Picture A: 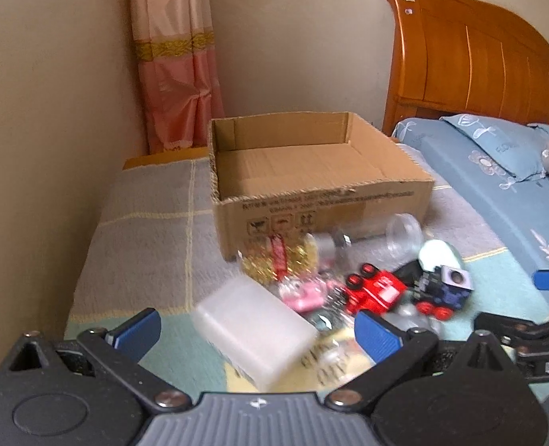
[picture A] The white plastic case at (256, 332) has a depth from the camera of 20.6 centimeters.
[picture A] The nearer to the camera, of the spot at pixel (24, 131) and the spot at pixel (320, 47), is the spot at pixel (24, 131).
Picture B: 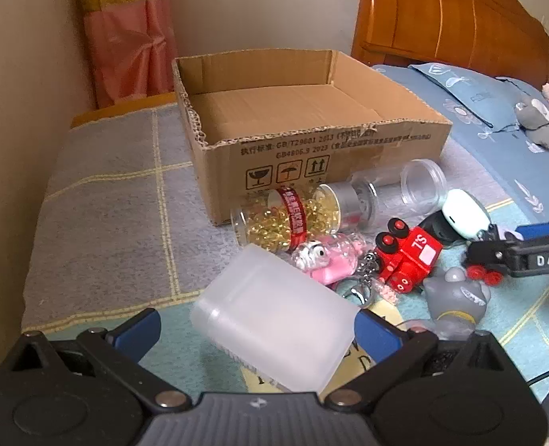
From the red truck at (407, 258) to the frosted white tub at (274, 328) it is 11.5 centimeters.
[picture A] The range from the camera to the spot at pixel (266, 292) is 23.6 centimeters.
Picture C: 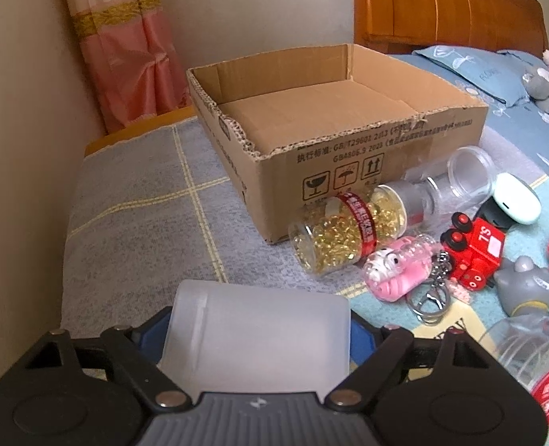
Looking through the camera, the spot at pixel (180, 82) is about 75.4 centimeters away.
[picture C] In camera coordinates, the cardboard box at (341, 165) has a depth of 18.7 centimeters.
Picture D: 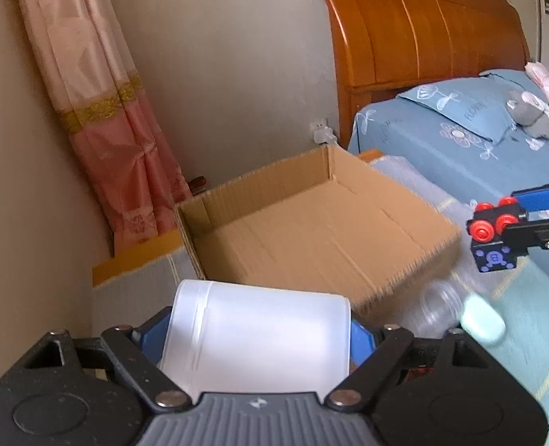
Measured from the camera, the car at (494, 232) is 18.9 centimeters away.
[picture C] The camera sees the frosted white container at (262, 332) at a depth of 10.6 centimeters.
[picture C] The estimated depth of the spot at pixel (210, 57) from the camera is 91.4 centimeters.
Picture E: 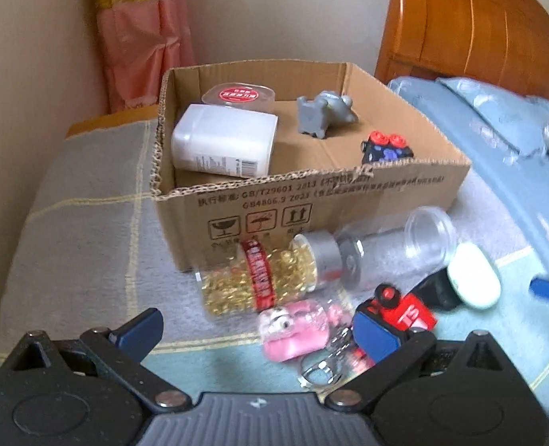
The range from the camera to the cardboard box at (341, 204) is 19.9 centimeters.
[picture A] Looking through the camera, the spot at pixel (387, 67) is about 107.7 centimeters away.
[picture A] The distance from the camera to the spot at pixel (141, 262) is 30.2 centimeters.
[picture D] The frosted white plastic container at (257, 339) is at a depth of 10.7 centimeters.
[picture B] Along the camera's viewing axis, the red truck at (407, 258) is 20.0 centimeters out.
